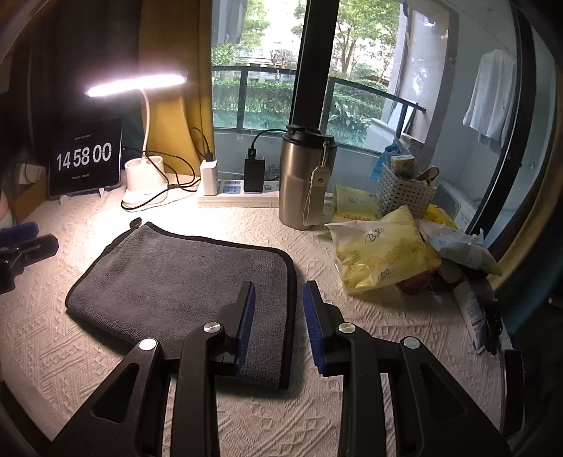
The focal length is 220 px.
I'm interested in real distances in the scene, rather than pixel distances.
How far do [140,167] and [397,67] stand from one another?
278.7 cm

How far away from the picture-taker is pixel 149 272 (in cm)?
25.4

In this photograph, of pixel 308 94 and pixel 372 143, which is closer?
pixel 308 94

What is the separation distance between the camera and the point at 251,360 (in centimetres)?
17.5

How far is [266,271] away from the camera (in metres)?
0.29

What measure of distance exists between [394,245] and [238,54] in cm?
208.1

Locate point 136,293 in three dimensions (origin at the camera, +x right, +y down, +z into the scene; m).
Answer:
(-0.180, 0.080, 0.225)

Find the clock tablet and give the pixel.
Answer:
(84, 158)

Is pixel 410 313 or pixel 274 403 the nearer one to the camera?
pixel 274 403

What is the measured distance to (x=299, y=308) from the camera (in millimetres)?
256

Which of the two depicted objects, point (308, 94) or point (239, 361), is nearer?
point (239, 361)

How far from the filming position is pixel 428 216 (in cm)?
40.1

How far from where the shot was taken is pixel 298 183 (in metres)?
0.33

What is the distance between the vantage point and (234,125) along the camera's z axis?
6.272 ft

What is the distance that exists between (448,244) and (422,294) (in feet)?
0.29

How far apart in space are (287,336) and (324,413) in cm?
9.5

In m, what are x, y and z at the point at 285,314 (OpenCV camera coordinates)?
(0.007, 0.094, 0.231)

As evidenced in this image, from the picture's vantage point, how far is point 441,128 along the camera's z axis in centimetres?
148.4
